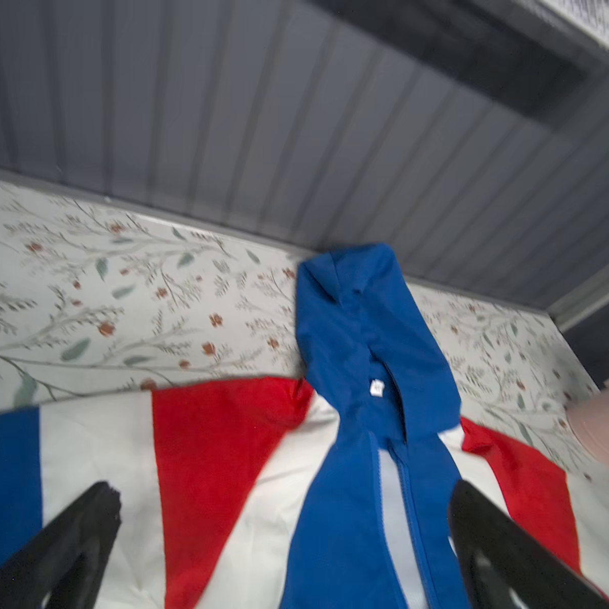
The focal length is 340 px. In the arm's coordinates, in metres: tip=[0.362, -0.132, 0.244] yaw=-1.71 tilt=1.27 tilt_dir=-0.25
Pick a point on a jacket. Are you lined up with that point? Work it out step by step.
Jacket: pixel (361, 343)
Where the gripper would land, going straight down: (175, 598)
Gap right in the picture ≈ 0.176 m
Gap up in the picture ≈ 0.238 m
Picture right, in the arm's axes = (cos(yaw), sin(yaw)) = (cos(-1.71), sin(-1.71)) = (-0.139, -0.990)
Picture up, in the arm's axes = (-sin(yaw), cos(yaw)) = (0.990, -0.139)
Move = gap right × picture right + gap up × picture up = 0.176 × (-0.139, -0.990) + 0.238 × (0.990, -0.139) = (0.211, -0.207) m
Goal = tip + move = (0.362, -0.132) + (0.211, -0.207) = (0.573, -0.339) m
Length of the move = √(0.211² + (-0.207)²) = 0.296 m
Lined up (within 0.02 m)? 0.296 ≥ 0.02, so no
